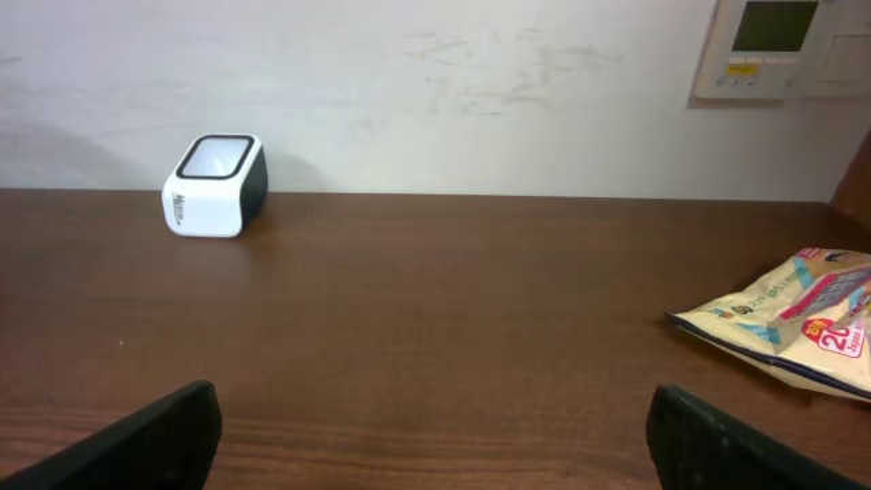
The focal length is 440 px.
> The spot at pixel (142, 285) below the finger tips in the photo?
No.
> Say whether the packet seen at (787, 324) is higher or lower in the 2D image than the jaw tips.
Higher.
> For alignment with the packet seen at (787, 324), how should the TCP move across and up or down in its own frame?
Right 274 millimeters; down 127 millimeters.
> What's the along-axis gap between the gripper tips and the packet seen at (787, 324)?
212 millimeters.
